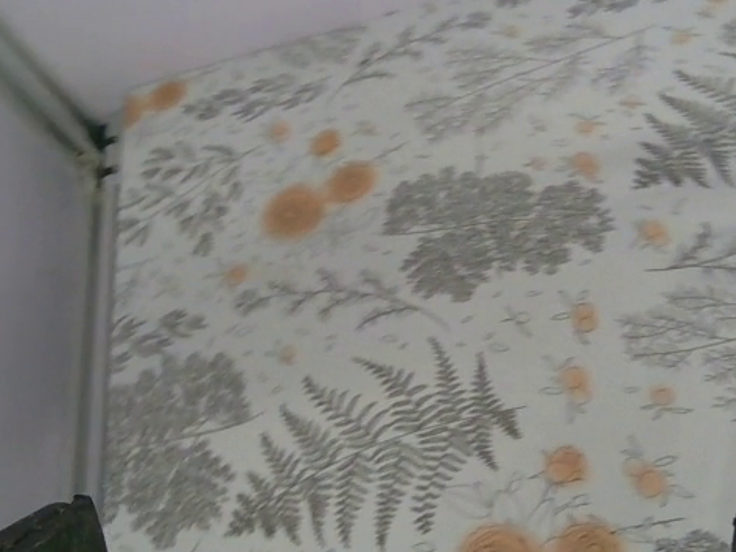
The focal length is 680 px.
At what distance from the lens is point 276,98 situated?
477 millimetres

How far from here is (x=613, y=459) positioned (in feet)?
1.018

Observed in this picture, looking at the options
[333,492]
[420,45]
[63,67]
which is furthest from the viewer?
[63,67]

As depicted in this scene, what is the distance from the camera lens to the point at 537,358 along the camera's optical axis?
0.343 meters

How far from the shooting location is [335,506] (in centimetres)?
33.5

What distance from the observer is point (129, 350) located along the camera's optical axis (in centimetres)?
41.0

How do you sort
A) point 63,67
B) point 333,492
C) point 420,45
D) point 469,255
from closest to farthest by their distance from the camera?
point 333,492 → point 469,255 → point 420,45 → point 63,67

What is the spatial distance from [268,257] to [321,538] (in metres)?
0.169

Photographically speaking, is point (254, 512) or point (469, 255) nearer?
point (254, 512)

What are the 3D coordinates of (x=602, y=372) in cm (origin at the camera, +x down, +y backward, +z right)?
(4.8, -33.1, 11.8)

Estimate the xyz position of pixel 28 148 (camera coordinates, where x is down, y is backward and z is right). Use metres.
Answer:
(-0.090, -0.487, -0.239)

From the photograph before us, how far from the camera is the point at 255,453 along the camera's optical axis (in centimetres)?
35.9

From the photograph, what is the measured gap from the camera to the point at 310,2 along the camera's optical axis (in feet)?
1.561

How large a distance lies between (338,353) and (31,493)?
0.208 m

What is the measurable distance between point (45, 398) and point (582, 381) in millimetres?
335

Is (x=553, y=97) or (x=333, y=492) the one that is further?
(x=553, y=97)

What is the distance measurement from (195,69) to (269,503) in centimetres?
32.8

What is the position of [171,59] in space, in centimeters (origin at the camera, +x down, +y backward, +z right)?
(-15.8, -50.4, -14.3)

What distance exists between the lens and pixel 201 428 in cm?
37.4

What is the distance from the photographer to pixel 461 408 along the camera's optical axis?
341mm

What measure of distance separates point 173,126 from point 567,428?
0.341 m

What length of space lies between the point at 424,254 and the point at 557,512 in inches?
6.20

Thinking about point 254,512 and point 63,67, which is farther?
point 63,67
